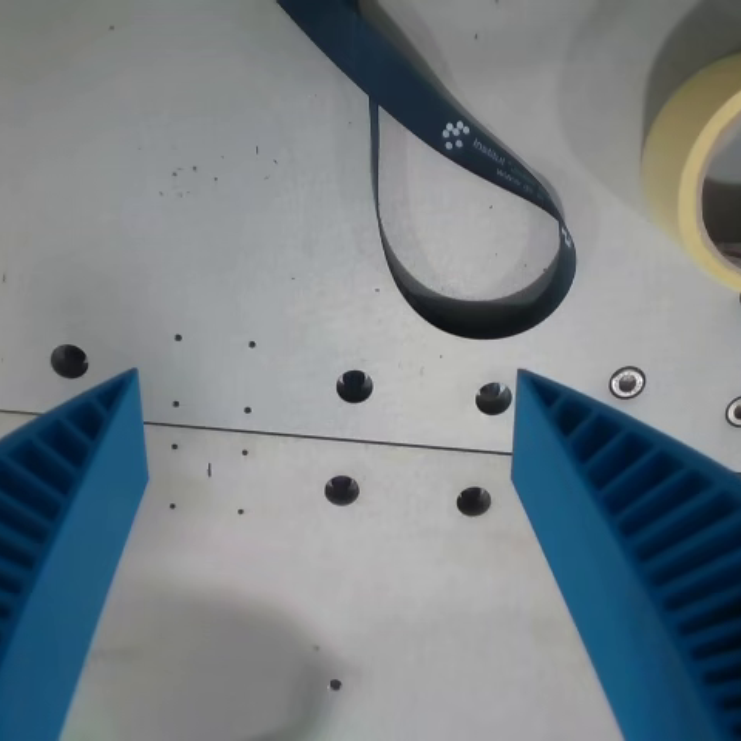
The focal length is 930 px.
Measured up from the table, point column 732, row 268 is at 46 millimeters.
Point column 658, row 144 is 15 millimeters above the table.
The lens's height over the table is 416 millimeters.
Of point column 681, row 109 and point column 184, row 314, point column 184, row 314 is lower.
